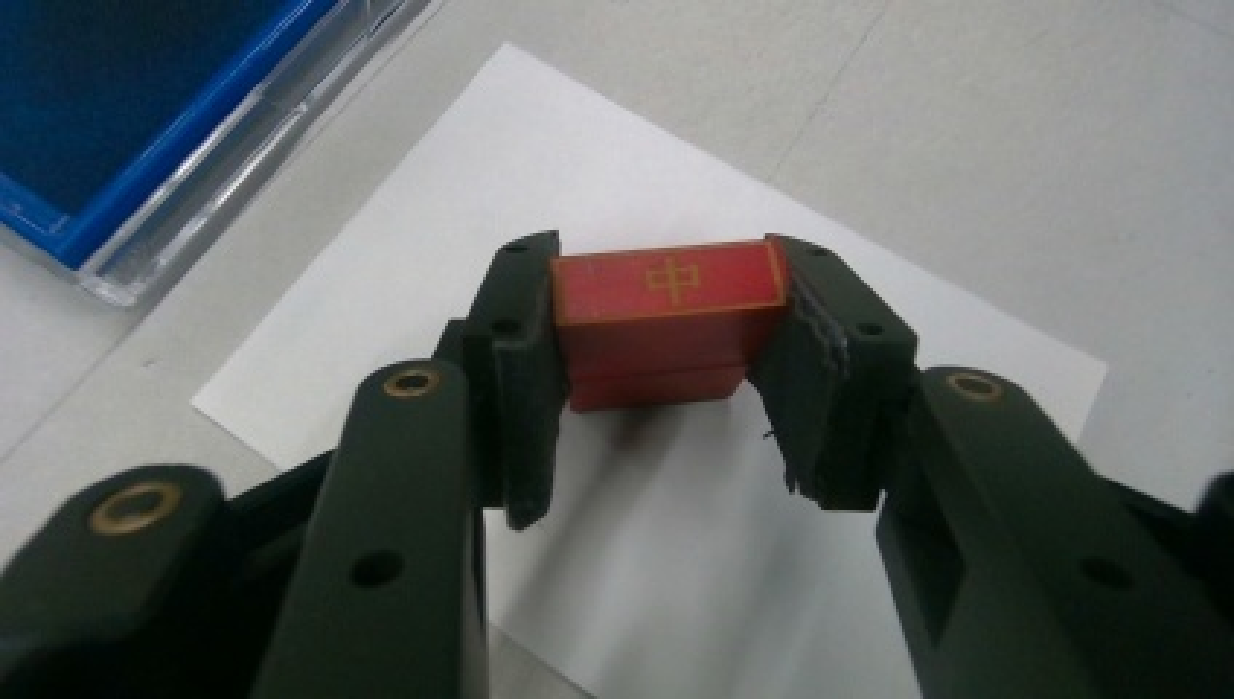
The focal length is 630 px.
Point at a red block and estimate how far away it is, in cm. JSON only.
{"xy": [665, 313], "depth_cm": 7.8}
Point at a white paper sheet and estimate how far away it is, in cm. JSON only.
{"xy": [682, 589], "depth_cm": 11.4}
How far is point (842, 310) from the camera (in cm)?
7.8
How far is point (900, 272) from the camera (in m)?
0.134
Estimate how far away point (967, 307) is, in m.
0.131
